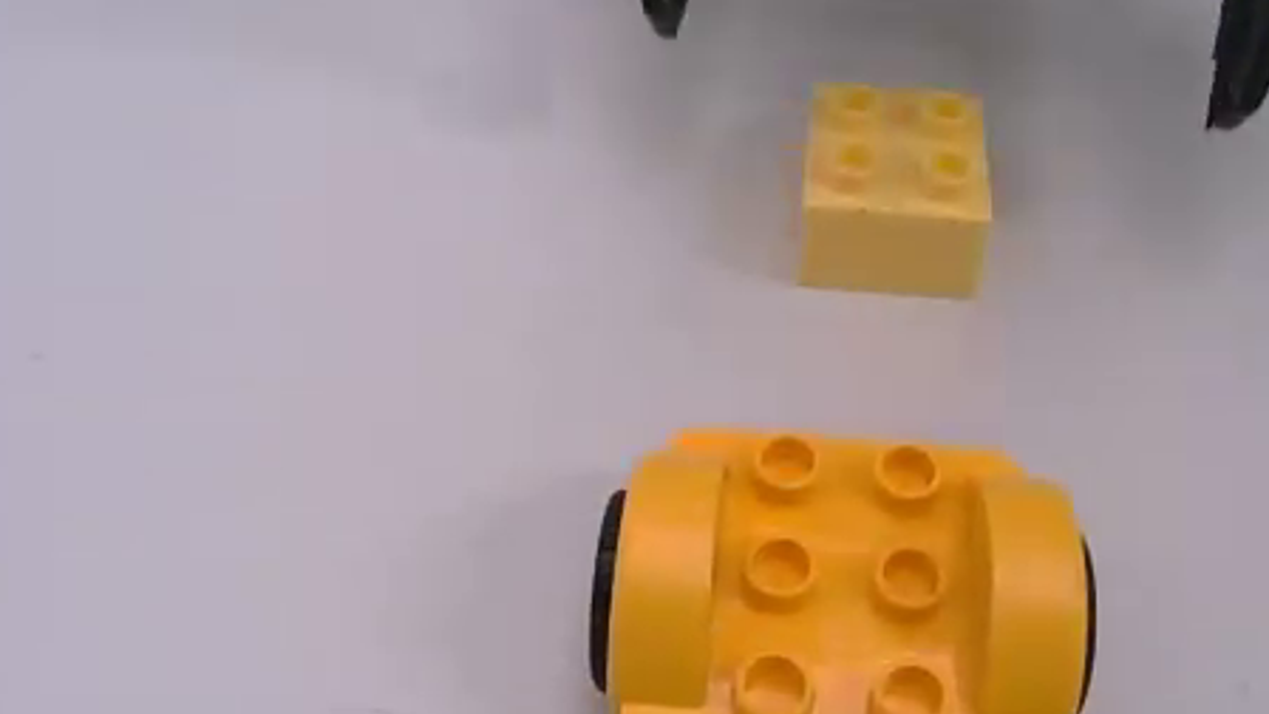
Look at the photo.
the yellow block at pixel [893, 168] grip opening (centimetres) ... 3
the yellow block at pixel [893, 168] distance from viewpoint (centimetres) ... 19
